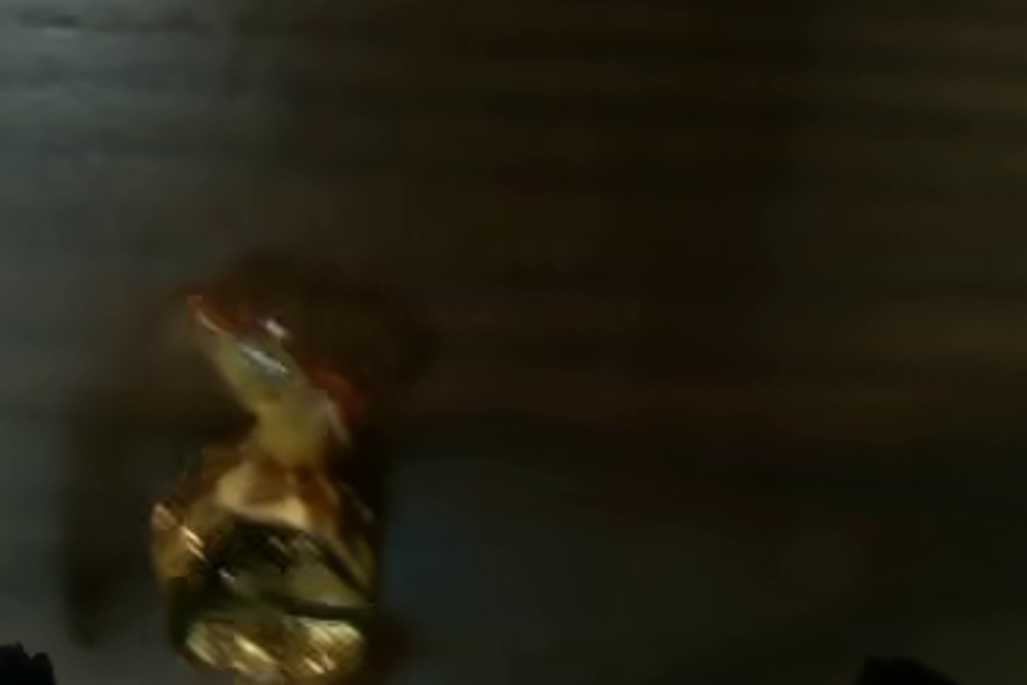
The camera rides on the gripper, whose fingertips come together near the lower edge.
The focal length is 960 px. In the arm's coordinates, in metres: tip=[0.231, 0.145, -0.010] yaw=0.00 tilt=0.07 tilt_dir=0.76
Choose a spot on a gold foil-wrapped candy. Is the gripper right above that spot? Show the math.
Gold foil-wrapped candy: at (273, 569)
Where the gripper would land: (463, 620)
Gap right in the picture ~ -0.018 m
Gap up in the picture ~ 0.017 m
Picture right, in the arm's axes = (cos(yaw), sin(yaw)) = (cos(0.00), sin(0.00)) = (1.000, 0.000)
Picture up, in the arm's axes = (-sin(yaw), cos(yaw)) = (0.000, 1.000)
Move = gap right * picture right + gap up * picture up = -0.018 * (1.000, 0.000) + 0.017 * (0.000, 1.000) = (-0.018, 0.017) m
Target = tip + move = (0.231, 0.145) + (-0.018, 0.017) = (0.213, 0.162) m
Length of the move = sqrt((-0.018)**2 + 0.017**2) = 0.025 m
Lined up (within 0.02 m)? 0.025 >= 0.02, so no
